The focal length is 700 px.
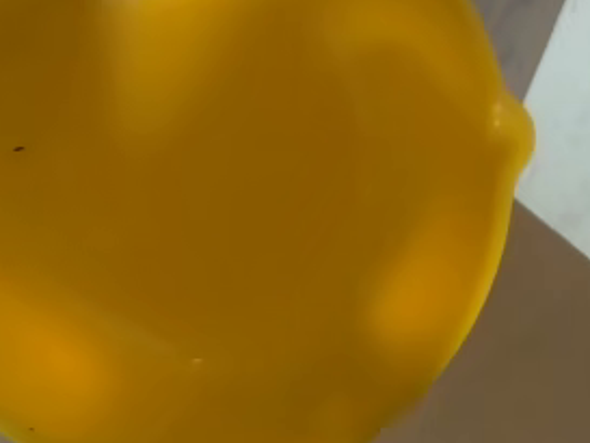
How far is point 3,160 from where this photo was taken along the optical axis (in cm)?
8.3

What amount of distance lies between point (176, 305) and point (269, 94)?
2.9 centimetres

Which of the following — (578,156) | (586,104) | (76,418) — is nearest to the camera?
(76,418)

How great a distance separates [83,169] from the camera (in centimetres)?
8.6

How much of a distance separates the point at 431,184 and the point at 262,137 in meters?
0.022

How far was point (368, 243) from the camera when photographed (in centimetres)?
9.0

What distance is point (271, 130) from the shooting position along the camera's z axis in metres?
0.088

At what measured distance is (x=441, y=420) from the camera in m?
0.920

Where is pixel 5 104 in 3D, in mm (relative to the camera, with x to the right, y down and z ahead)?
(-34, -14, 83)

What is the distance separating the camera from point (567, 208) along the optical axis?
89.2cm

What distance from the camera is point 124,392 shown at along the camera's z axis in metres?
0.085

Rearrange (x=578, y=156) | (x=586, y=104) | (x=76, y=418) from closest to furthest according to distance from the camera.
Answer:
(x=76, y=418) → (x=586, y=104) → (x=578, y=156)

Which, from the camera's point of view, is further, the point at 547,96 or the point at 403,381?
the point at 547,96

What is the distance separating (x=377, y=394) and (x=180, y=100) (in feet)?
0.146

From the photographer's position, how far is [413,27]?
0.294 feet

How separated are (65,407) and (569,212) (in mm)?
897

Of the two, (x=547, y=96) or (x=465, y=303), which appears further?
(x=547, y=96)

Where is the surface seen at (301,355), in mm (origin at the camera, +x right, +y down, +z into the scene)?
(1, 17, 89)

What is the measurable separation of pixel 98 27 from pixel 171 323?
37 millimetres

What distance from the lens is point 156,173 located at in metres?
0.087

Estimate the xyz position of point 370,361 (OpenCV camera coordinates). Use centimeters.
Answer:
(1.0, 1.8, 9.0)

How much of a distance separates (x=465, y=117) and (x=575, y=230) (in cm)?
89.9
